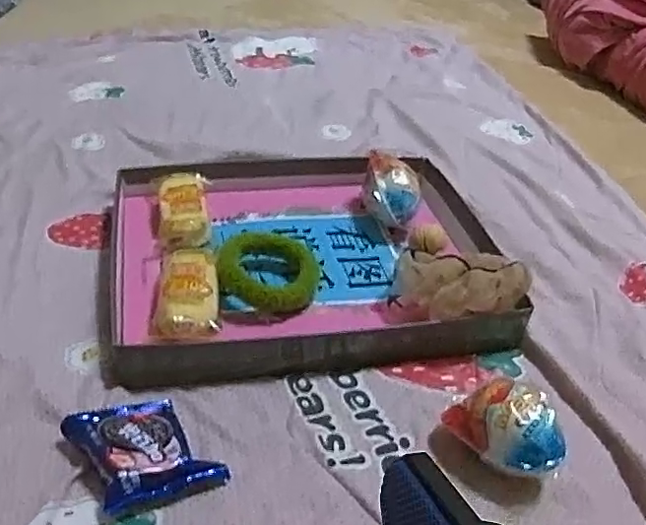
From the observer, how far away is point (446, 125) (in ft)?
2.392

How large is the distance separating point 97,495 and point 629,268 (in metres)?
0.499

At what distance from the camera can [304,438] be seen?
1.178 ft

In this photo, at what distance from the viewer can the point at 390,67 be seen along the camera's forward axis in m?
0.892

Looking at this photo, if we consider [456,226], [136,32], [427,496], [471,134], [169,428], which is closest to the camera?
[427,496]

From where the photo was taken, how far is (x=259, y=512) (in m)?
0.308

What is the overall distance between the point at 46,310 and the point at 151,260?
3.80 inches

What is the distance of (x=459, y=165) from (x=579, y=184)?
0.155 m

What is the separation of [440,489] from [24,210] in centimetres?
50.4

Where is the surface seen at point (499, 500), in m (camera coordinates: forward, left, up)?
(0.324, -0.109, -0.132)

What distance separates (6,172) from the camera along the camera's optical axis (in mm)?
549

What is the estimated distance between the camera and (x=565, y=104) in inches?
35.31

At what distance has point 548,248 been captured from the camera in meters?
0.551

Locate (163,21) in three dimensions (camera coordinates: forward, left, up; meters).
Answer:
(1.066, 0.279, 0.461)

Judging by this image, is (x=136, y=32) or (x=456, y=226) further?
(x=136, y=32)

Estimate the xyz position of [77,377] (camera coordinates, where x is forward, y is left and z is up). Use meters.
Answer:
(0.367, 0.157, -0.076)

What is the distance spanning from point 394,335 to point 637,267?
0.301 meters

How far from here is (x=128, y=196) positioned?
1.772ft

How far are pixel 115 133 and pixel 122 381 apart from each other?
0.349 m

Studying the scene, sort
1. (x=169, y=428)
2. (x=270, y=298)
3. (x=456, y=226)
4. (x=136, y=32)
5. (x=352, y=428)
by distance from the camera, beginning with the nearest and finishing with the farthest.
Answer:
(x=169, y=428) < (x=352, y=428) < (x=270, y=298) < (x=456, y=226) < (x=136, y=32)

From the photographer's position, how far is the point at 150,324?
41.4 centimetres

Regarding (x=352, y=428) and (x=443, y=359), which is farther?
(x=443, y=359)

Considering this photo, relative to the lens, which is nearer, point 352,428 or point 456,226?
point 352,428
